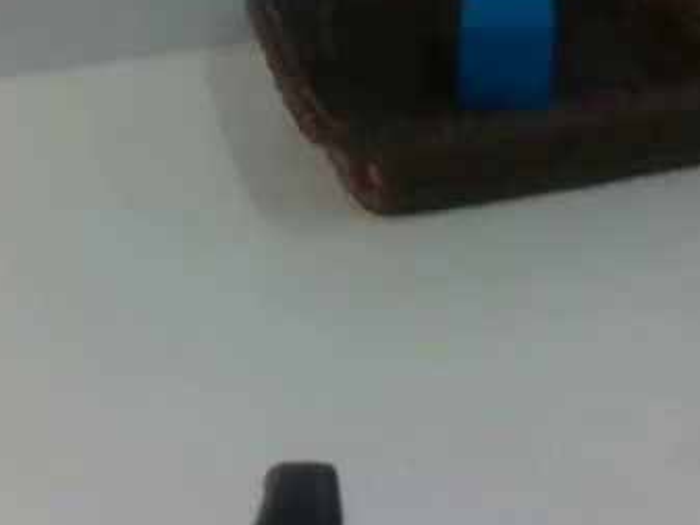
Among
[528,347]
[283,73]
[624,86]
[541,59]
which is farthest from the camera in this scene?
[624,86]

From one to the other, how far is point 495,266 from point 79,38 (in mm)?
304

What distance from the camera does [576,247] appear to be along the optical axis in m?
0.652

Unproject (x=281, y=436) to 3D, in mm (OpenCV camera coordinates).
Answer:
(-30, 76, 557)

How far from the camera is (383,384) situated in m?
0.580

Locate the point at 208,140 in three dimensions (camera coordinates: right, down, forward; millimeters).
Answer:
(-81, -70, 722)

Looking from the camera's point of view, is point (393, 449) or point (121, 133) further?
point (121, 133)

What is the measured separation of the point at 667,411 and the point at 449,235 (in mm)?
146

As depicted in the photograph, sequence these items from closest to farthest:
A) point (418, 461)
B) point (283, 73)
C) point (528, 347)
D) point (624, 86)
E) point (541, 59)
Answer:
point (418, 461) < point (528, 347) < point (283, 73) < point (541, 59) < point (624, 86)

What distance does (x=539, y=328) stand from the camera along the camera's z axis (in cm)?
60.9

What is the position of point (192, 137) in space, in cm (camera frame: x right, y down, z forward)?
(-9.1, -7.2, 72.4)

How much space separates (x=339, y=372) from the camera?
586 mm

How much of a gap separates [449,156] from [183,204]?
148 millimetres

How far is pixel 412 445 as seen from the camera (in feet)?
1.819

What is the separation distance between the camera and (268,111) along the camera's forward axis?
0.746 meters

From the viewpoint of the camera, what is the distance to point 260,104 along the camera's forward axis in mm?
750

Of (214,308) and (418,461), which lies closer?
(418,461)

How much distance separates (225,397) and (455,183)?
6.70 inches

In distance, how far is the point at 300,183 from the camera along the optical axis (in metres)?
0.692

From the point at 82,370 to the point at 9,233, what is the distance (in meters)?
0.113

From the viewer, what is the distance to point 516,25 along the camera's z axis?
2.230 feet

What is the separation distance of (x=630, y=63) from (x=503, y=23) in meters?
0.110

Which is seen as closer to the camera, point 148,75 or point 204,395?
point 204,395
